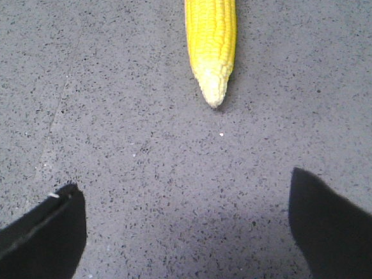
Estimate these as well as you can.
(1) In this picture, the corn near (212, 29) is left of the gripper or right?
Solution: Right.
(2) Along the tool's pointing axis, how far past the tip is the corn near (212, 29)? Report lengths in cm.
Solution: Approximately 18.8 centimetres.
